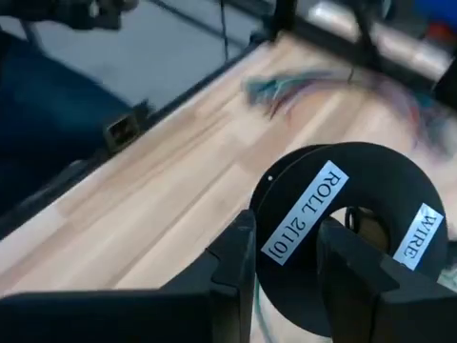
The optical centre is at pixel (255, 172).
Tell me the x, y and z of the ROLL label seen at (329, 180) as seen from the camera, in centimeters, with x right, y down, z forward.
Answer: (2.4, 0.3, 10.2)
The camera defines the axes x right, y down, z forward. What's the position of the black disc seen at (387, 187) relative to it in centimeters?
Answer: (4.4, 0.5, 10.4)
